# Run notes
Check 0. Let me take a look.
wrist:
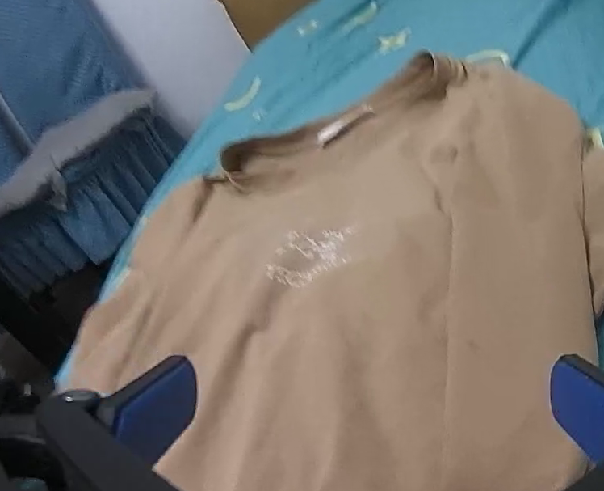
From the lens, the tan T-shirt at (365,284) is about 33.7 centimetres away.
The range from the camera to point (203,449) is 31.6 centimetres.
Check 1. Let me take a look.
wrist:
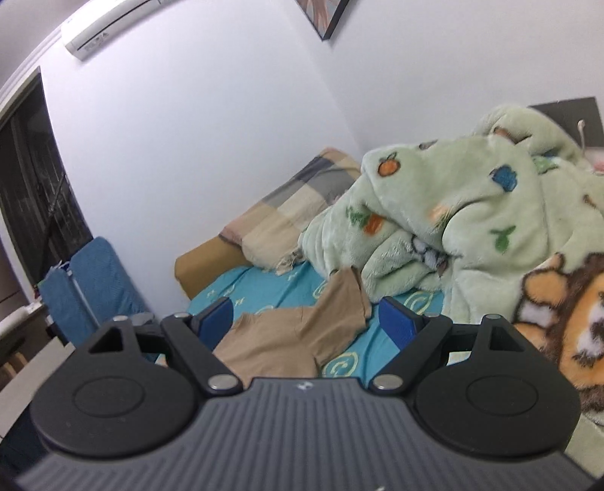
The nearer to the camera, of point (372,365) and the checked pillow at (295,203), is point (372,365).
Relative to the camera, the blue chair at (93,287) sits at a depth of 128.6 centimetres.
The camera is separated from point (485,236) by 28.9 centimetres.
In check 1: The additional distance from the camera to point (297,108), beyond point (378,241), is 77.4 centimetres.
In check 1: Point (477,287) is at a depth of 26.9 centimetres.
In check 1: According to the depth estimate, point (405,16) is 51.8 centimetres from the camera.
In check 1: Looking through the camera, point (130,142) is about 121.9 centimetres away.
